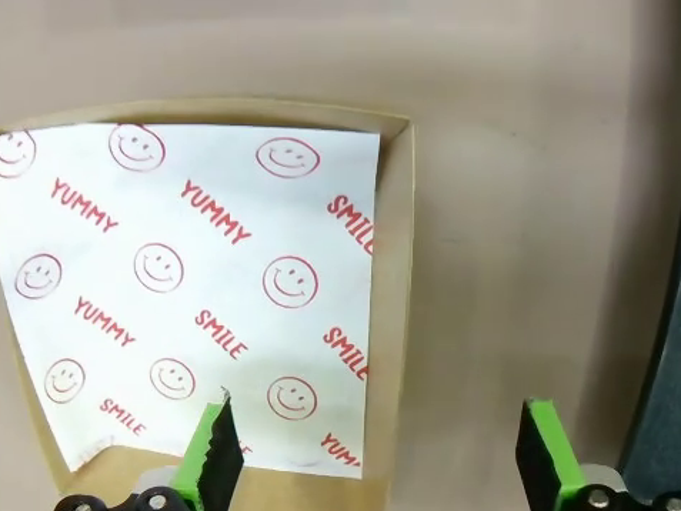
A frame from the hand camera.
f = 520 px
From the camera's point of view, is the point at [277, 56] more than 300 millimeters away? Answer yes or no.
No
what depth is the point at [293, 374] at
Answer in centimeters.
The point at [293, 374] is at a depth of 17.4 centimeters.
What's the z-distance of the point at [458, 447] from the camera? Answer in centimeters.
The depth of the point at [458, 447] is 17.4 centimeters.
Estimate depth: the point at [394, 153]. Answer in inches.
From where the picture was taken, the point at [394, 153] is about 5.8 inches away.
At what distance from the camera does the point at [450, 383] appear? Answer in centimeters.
The point at [450, 383] appears at a camera distance of 16.7 centimeters.
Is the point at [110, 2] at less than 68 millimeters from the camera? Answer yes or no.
No
